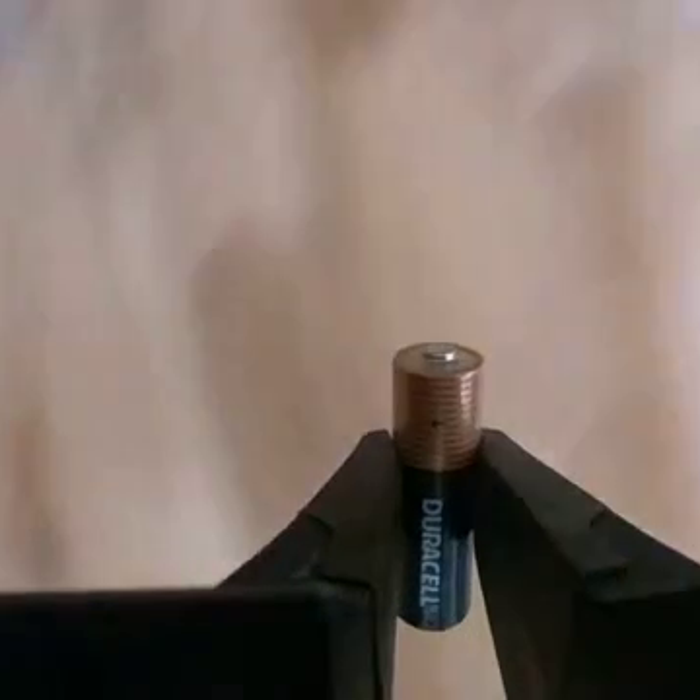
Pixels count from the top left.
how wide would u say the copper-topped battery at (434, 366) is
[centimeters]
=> I'd put it at 1.2 cm.
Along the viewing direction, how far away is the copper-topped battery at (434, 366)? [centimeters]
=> It's roughly 8.8 cm from the lens.
